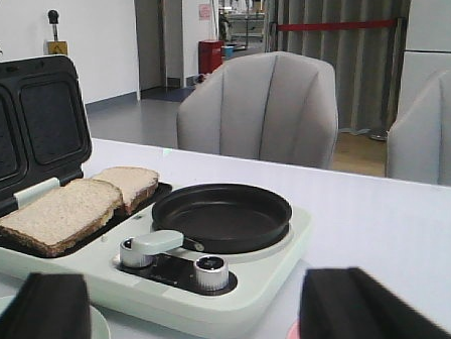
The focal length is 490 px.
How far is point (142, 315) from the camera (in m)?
0.469
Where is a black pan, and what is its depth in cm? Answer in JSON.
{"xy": [230, 218], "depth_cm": 61.3}
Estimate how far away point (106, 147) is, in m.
1.123
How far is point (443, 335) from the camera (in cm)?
8.2
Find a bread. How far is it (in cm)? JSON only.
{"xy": [68, 213], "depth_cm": 58.3}
